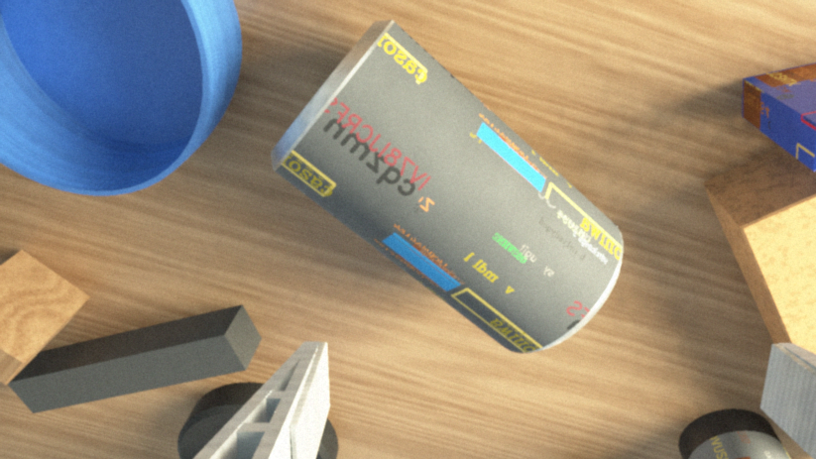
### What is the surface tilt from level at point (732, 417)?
90°.

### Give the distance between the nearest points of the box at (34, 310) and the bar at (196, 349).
1.6 cm.

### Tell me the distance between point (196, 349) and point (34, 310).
7.8 cm.

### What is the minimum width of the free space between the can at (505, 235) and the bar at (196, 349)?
9.8 cm.

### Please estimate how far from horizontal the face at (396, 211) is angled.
7°.

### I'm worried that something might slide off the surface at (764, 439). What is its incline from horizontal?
89°.

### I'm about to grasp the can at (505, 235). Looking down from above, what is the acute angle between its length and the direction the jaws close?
41°.

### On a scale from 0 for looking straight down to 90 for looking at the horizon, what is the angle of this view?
29°.

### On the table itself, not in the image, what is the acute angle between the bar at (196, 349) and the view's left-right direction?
19°.

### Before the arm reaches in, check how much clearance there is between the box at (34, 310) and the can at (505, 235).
15.3 cm.

